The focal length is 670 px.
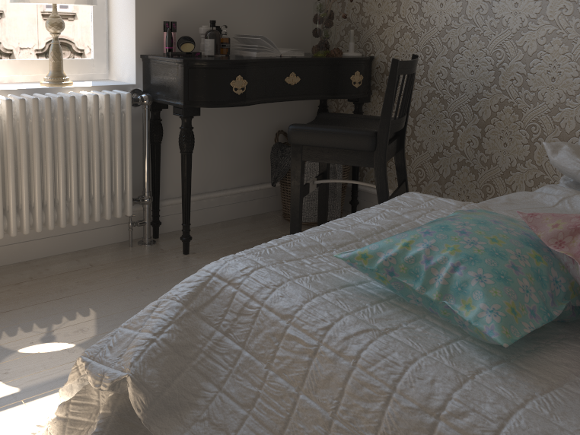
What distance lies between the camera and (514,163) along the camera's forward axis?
2.80 metres

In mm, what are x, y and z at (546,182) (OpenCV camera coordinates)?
(1026, -140, 2705)

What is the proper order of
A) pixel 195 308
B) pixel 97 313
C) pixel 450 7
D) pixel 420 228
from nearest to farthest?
pixel 420 228, pixel 195 308, pixel 97 313, pixel 450 7

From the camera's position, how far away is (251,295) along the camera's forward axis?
1269 millimetres

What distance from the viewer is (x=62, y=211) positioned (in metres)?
2.62

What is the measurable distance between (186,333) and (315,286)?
0.26 metres

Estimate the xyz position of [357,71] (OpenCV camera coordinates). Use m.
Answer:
(0.32, -0.69, 3.11)

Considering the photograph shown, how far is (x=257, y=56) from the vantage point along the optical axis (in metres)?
2.91

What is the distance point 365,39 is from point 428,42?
0.40 meters

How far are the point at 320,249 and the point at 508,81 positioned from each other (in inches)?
66.4

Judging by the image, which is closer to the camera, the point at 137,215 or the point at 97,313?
the point at 97,313

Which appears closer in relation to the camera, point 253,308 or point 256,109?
point 253,308

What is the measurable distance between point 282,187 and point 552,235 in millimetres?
2300

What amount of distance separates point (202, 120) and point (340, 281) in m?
2.01

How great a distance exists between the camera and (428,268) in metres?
1.12

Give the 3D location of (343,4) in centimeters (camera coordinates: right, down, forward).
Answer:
(28, -110, 337)

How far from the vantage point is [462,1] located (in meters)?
2.84

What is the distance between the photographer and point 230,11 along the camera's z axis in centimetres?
308

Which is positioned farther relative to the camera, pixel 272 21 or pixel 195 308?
pixel 272 21

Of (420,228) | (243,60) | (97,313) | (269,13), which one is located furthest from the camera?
(269,13)

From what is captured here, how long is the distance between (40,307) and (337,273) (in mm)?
1394

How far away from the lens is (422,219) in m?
1.55

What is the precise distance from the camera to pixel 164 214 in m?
3.11
